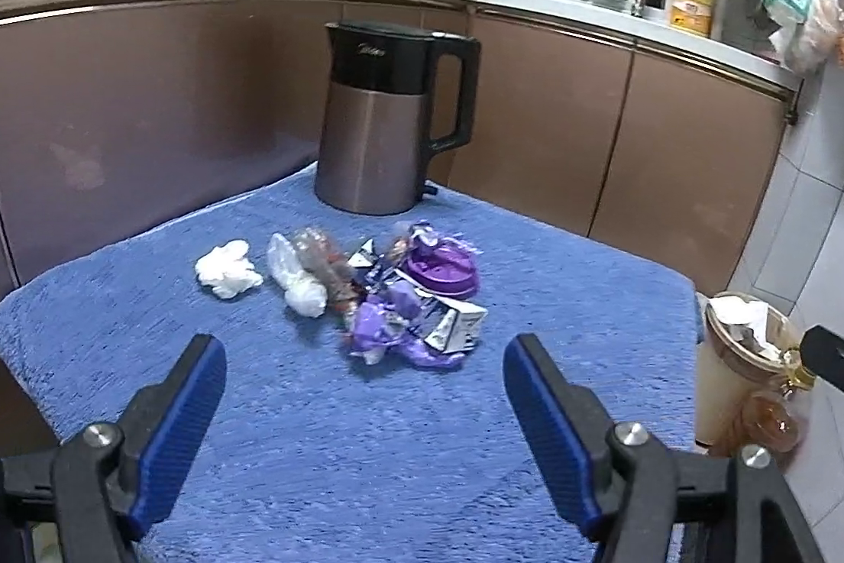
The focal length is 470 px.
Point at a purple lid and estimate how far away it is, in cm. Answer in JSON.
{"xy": [441, 270], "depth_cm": 47.1}
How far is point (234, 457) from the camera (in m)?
0.27
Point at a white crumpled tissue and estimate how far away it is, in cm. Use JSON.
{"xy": [227, 270], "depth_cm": 41.9}
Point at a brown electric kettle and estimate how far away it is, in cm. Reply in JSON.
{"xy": [380, 128], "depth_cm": 57.1}
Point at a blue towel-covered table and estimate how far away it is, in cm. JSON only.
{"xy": [342, 464], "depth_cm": 27.3}
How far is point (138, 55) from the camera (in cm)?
43.9
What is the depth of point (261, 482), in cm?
25.4
